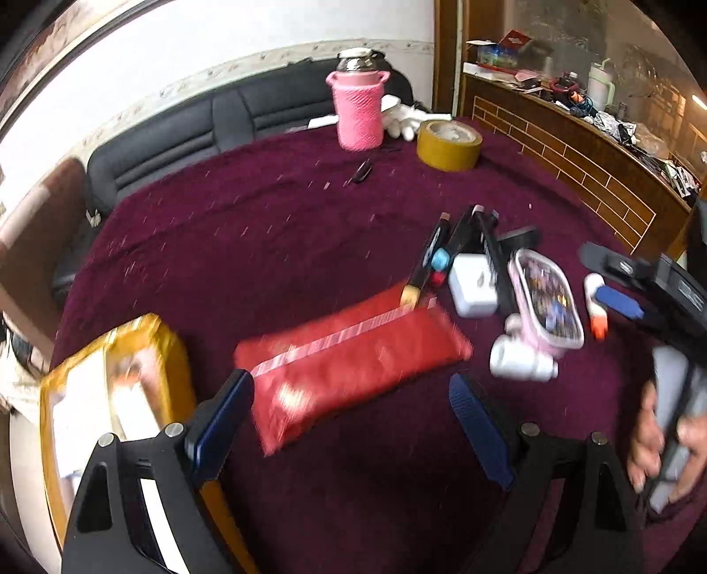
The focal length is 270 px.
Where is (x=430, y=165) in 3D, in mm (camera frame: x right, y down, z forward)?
(127, -210, 386)

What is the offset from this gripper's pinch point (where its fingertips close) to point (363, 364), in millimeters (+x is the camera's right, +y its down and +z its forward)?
(8, 11, 50)

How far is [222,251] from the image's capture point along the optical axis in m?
0.291

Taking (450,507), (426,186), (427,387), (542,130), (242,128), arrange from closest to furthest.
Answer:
(450,507), (427,387), (426,186), (542,130), (242,128)

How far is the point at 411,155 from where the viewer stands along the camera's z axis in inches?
16.02

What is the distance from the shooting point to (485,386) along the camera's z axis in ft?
0.600

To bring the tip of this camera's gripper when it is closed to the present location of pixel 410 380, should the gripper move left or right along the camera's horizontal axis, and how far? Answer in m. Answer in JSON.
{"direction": "right", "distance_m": 0.044}

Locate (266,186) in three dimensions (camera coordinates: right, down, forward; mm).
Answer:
(-127, -165, 368)

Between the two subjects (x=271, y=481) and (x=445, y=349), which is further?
(x=445, y=349)

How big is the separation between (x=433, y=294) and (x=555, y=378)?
13.9 cm

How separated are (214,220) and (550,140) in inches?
42.72

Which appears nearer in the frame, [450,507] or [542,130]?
[450,507]

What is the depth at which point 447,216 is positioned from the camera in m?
0.303

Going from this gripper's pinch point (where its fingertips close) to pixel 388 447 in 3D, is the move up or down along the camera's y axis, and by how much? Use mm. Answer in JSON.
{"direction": "down", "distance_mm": 69}

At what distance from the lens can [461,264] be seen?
22.2cm

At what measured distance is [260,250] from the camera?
286 mm

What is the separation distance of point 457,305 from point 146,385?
0.872ft

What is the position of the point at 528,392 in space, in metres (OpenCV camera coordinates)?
(0.143, 0.077, 0.175)

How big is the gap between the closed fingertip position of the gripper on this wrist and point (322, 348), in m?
0.060

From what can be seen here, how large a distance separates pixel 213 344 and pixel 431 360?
0.186m

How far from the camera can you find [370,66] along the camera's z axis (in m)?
0.308

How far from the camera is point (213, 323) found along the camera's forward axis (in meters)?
0.233

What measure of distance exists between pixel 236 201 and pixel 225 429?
0.354m

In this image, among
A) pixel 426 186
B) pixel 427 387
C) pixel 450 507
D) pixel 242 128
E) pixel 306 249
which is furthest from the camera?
pixel 242 128

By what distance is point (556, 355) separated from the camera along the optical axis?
17.6 cm

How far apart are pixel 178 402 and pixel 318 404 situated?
0.340ft

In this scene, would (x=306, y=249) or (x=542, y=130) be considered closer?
(x=306, y=249)
